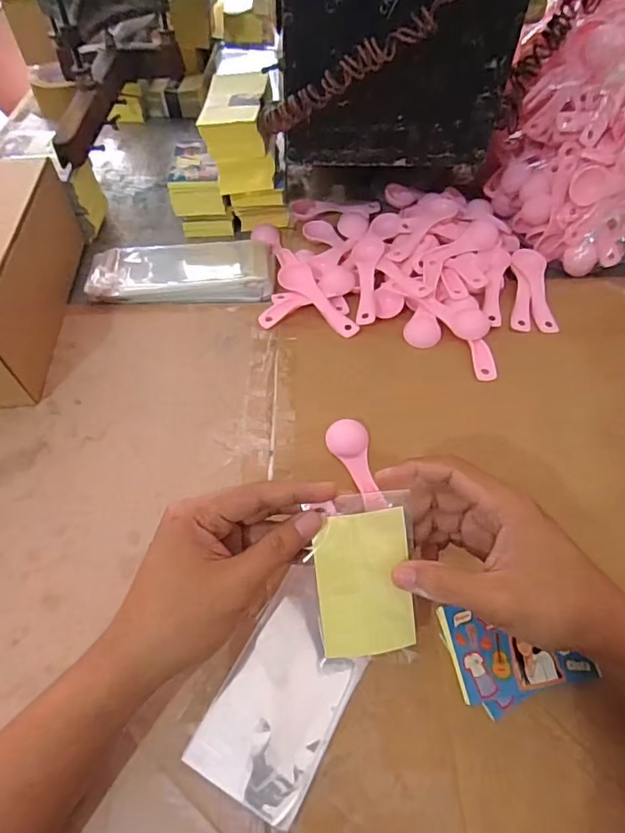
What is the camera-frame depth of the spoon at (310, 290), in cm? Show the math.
Edge pixels: (283, 265), (354, 335)
Real span across the view ≈ 10.4 cm
Span in pixels = √((354 − 283)² + (335 − 265)²) = 100 px
Focal length ≈ 500 px
Depth = focal length × real span ÷ span in pixels = 500 × 10.4 ÷ 100 = 52.0 cm
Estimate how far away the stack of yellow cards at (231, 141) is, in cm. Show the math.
Edge pixels: (231, 74), (238, 194)
Real span across the view ≈ 12.9 cm
Span in pixels = √((238 − 231)² + (194 − 74)²) = 120 px
Depth = focal length × real span ÷ span in pixels = 500 × 12.9 ÷ 120 = 53.8 cm
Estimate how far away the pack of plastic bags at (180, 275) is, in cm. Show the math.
Edge pixels: (87, 275), (275, 269)
Real span across the view ≈ 20.9 cm
Span in pixels = √((275 − 87)² + (275 − 269)²) = 188 px
Depth = focal length × real span ÷ span in pixels = 500 × 20.9 ÷ 188 = 55.6 cm
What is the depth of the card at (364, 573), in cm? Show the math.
Edge pixels: (356, 513), (371, 656)
Real span across the view ≈ 9.1 cm
Span in pixels = √((371 − 356)² + (656 − 513)²) = 144 px
Depth = focal length × real span ÷ span in pixels = 500 × 9.1 ÷ 144 = 31.6 cm
